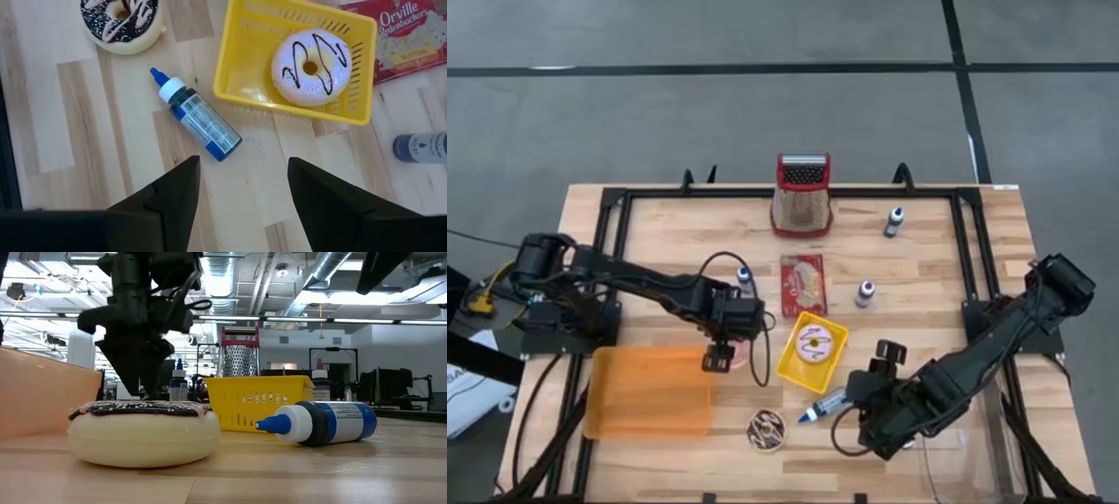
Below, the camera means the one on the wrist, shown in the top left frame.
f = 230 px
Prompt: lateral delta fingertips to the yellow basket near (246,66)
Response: Right: 0.6 in

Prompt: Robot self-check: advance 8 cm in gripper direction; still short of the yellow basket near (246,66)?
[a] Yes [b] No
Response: a

